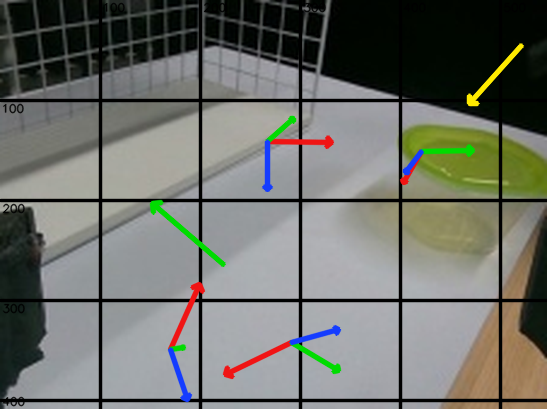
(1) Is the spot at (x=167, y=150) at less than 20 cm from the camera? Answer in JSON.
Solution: {"answer": false}
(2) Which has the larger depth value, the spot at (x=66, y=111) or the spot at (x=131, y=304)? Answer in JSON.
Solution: {"answer": "spot at (x=66, y=111)"}
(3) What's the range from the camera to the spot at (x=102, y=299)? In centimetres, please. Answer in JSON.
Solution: {"answer_cm": 29.4}
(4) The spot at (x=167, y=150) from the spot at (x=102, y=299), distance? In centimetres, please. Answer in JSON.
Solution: {"answer_cm": 18.0}
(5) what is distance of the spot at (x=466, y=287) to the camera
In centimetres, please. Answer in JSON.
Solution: {"answer_cm": 34.9}
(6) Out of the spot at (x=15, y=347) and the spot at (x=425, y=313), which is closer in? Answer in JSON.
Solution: {"answer": "spot at (x=15, y=347)"}
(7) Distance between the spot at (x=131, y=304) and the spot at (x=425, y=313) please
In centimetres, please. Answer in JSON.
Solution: {"answer_cm": 17.5}
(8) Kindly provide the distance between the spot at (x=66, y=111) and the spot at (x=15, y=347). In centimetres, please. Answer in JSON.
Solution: {"answer_cm": 45.3}
